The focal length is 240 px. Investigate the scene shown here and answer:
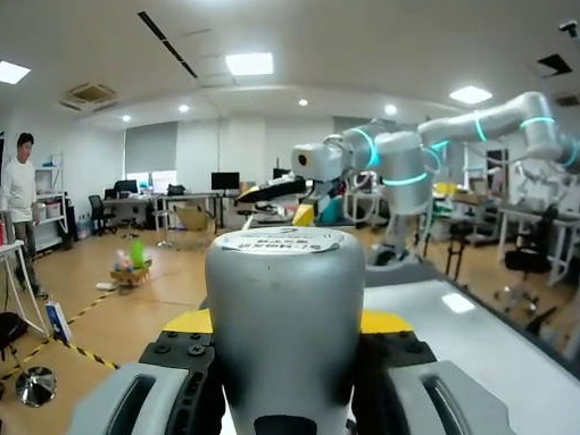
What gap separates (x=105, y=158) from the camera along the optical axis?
4090mm

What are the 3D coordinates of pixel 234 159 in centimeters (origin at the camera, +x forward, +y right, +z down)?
(483.7, -115.3, -120.3)

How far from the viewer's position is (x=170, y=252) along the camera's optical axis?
325.2 centimetres

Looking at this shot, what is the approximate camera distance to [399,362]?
0.192ft

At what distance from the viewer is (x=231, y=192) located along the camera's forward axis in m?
4.800

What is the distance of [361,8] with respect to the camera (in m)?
1.512

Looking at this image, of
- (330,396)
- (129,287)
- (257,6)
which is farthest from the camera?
(129,287)

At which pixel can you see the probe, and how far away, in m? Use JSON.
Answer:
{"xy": [284, 300], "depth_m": 0.061}

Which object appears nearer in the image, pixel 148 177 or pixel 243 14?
pixel 243 14

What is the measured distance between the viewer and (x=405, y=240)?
218.9 centimetres

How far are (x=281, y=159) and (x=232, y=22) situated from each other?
3244 millimetres

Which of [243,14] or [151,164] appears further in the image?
[151,164]

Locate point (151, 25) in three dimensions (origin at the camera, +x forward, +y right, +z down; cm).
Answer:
(148.6, -136.8, -185.6)

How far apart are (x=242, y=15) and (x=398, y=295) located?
251.0 cm

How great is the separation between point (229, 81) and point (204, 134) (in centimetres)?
173.1

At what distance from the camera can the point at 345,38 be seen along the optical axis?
2.085 m

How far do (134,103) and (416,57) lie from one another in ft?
15.260

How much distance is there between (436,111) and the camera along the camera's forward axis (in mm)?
3956
